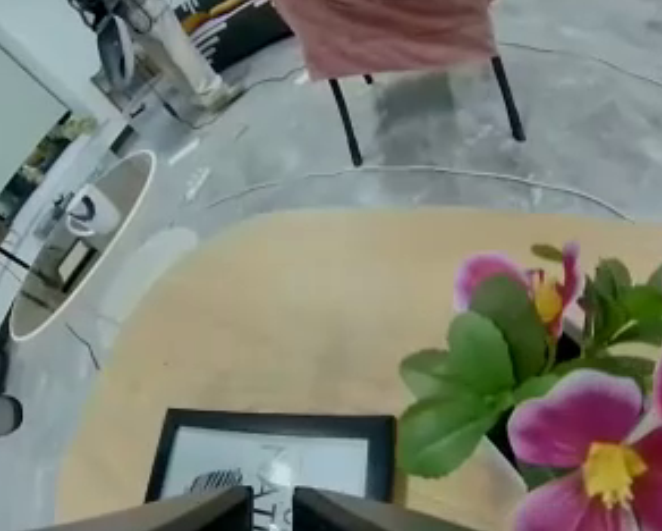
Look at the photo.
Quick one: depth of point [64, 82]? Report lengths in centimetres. 260 centimetres
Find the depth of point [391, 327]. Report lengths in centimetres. 25 centimetres
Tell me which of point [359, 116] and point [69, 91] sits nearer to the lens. Point [359, 116]
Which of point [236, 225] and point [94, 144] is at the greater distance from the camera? Point [94, 144]
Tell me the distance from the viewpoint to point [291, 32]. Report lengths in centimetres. 261 centimetres
